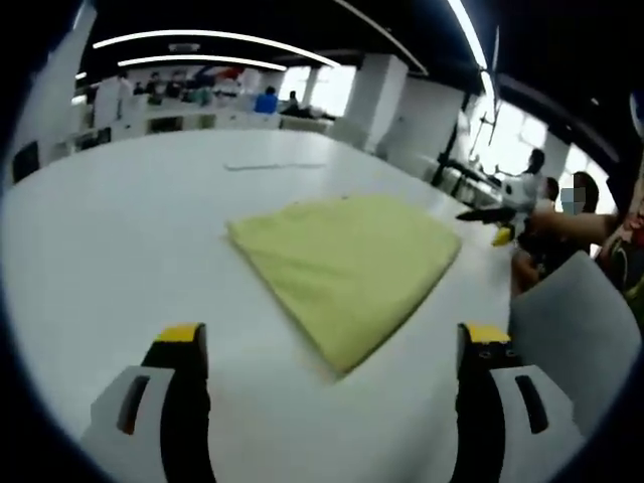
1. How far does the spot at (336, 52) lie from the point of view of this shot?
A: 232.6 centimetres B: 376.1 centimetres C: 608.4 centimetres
B
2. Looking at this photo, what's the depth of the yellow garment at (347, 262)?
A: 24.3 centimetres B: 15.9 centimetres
A
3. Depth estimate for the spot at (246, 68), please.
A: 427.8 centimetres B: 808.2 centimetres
A
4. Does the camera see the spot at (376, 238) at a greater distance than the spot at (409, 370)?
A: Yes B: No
A
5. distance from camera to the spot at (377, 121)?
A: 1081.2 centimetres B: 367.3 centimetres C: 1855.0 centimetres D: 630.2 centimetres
B
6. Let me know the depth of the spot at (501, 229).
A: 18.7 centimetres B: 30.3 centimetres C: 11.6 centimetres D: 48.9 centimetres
B
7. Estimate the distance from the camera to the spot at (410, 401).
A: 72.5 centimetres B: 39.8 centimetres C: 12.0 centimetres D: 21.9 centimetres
C
